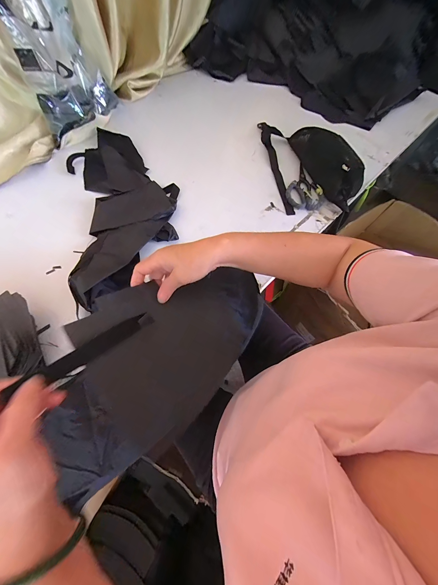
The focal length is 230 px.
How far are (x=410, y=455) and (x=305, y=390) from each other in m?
0.108

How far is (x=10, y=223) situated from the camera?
22.85 inches

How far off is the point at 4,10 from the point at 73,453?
2.960ft

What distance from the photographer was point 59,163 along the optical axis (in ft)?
2.143

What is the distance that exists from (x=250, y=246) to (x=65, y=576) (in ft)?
1.276

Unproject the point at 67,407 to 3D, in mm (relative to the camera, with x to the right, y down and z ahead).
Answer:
(-269, 204, 405)

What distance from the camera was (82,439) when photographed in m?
0.399

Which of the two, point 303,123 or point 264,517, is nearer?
point 264,517

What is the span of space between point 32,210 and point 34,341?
14.79 inches

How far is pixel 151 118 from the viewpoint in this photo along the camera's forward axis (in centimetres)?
80.6

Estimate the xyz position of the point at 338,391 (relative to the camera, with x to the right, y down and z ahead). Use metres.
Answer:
(0.119, 0.099, 0.227)

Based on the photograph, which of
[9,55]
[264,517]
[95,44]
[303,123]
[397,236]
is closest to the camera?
[264,517]

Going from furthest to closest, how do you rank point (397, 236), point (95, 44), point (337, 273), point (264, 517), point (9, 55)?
point (397, 236) > point (95, 44) > point (9, 55) > point (337, 273) > point (264, 517)

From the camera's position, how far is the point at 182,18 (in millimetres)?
753

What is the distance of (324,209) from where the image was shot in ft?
2.075

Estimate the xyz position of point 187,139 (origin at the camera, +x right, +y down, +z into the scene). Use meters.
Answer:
(-0.120, -0.576, 0.862)

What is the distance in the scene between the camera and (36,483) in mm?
184

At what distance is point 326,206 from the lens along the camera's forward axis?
635 millimetres

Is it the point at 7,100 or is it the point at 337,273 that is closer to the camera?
the point at 337,273

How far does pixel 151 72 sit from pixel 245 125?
341mm

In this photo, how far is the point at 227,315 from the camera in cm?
47.3

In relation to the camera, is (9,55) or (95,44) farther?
(95,44)

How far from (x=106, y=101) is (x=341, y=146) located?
739 mm
